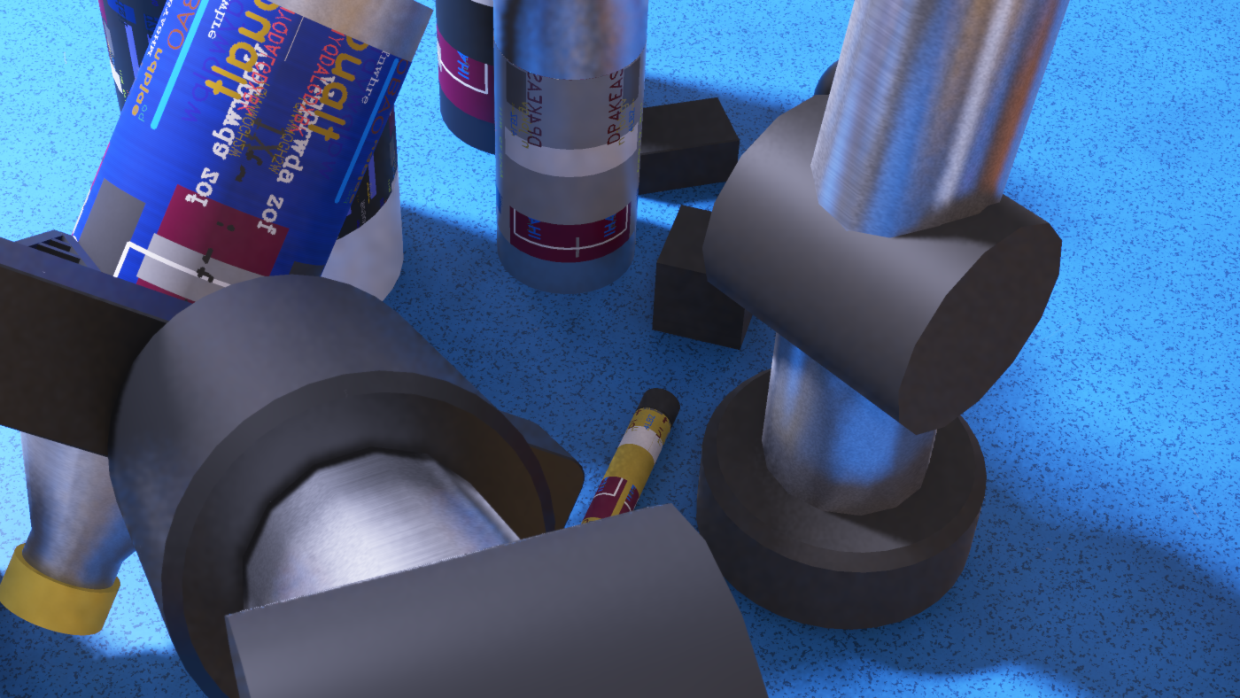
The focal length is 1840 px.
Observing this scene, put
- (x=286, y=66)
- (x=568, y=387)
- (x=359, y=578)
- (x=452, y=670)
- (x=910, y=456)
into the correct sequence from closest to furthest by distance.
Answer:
1. (x=452, y=670)
2. (x=359, y=578)
3. (x=286, y=66)
4. (x=910, y=456)
5. (x=568, y=387)

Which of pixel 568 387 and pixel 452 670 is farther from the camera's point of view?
pixel 568 387

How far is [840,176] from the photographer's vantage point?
0.462 metres

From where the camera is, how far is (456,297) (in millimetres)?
641

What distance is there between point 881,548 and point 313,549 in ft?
0.858

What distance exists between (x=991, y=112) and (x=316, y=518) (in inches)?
8.41

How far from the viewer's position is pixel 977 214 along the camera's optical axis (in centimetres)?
46.1

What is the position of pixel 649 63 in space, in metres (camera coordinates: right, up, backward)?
(0.012, 0.115, -0.742)

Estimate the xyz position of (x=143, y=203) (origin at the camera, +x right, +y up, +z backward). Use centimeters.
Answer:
(-12.0, 3.7, -46.5)

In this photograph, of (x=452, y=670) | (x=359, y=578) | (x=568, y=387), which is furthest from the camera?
(x=568, y=387)

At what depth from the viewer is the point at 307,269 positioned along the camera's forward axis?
48.5cm

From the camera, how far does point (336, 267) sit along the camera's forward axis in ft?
1.995

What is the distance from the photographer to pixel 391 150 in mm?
608

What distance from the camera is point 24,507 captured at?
0.568 meters

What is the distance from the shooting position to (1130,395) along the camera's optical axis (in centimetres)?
61.9

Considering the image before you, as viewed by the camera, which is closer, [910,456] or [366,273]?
[910,456]

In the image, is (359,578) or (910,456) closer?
(359,578)

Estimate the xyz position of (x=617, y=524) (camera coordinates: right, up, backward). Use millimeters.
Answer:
(0, -25, -265)

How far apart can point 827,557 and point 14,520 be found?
0.248 metres

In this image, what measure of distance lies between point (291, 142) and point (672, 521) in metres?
0.233

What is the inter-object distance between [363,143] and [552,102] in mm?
116

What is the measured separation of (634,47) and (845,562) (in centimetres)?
17.8

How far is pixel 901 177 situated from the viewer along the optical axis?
451 millimetres
